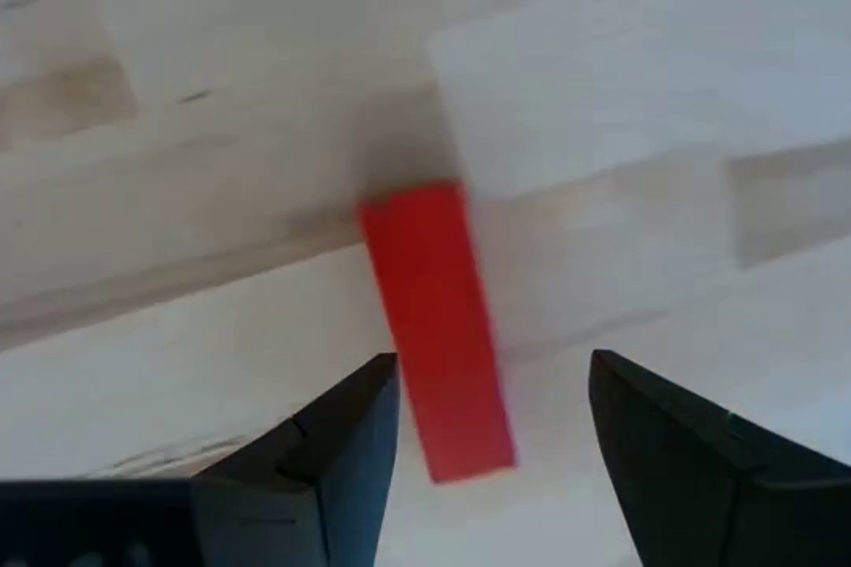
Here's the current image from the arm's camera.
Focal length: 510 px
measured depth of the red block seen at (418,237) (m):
0.120
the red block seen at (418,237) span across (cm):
2.3
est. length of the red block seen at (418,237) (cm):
7.6
